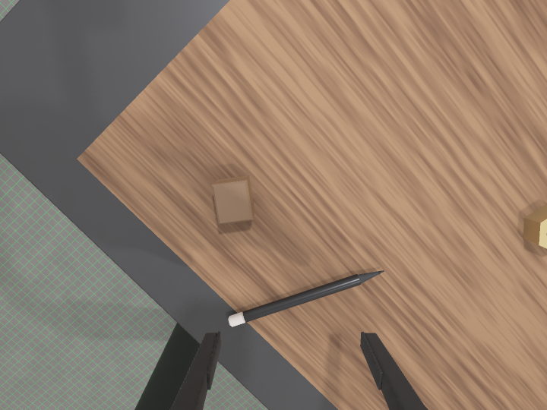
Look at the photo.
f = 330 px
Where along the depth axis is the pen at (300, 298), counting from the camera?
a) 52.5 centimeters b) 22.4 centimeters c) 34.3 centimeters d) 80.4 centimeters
b)
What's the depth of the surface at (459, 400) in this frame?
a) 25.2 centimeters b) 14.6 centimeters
a)
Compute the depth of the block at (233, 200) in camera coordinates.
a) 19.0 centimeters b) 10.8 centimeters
a)
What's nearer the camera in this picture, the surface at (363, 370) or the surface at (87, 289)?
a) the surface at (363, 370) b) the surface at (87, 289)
a)
